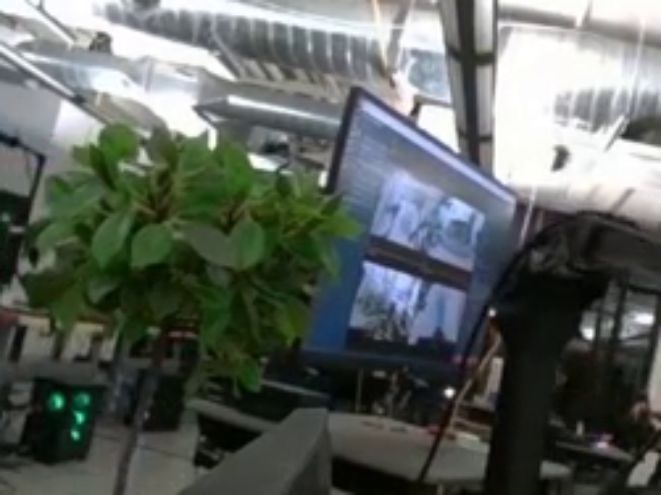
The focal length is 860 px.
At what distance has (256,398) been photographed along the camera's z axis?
1.39m

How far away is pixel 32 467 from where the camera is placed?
4.53 meters

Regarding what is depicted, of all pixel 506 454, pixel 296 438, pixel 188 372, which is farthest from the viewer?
pixel 506 454

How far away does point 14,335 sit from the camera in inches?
188.82

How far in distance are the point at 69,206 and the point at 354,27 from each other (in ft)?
13.24

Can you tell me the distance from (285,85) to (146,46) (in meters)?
0.88

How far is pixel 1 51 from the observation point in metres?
5.53

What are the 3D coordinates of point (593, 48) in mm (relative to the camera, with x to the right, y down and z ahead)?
(1305, -980, 4135)

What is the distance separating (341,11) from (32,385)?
2642 mm

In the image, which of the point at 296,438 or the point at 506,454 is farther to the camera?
the point at 506,454

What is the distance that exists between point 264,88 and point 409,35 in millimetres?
1270

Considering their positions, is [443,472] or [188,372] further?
[443,472]

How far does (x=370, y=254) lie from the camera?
4.456ft

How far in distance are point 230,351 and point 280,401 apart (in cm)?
75.8

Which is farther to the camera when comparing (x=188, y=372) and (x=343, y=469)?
(x=343, y=469)

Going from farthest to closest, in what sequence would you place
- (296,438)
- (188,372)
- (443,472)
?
(443,472) > (188,372) > (296,438)

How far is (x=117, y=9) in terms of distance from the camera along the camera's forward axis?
4819 millimetres

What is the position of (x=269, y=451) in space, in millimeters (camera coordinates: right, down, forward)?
(-6, 22, 91)

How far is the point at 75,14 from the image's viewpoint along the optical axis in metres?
4.91

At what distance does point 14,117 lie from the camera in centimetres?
568.9

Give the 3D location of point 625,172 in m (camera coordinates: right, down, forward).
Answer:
(1.779, -0.451, 4.996)

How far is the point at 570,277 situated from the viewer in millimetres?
739

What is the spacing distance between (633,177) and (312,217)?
4764 millimetres
